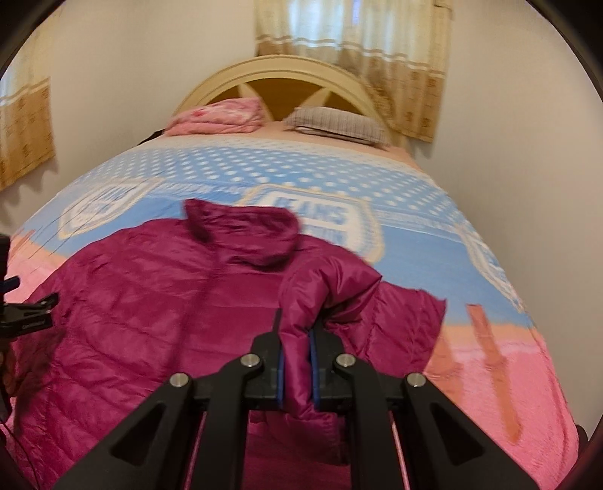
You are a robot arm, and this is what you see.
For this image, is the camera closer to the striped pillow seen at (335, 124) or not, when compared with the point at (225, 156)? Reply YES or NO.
NO.

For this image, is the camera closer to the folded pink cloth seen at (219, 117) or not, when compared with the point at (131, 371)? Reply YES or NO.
NO.

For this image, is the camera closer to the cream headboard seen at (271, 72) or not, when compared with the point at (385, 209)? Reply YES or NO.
NO.

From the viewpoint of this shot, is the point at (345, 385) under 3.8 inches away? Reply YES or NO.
YES.

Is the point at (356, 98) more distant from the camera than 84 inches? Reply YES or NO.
NO.

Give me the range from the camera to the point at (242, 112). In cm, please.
115.4

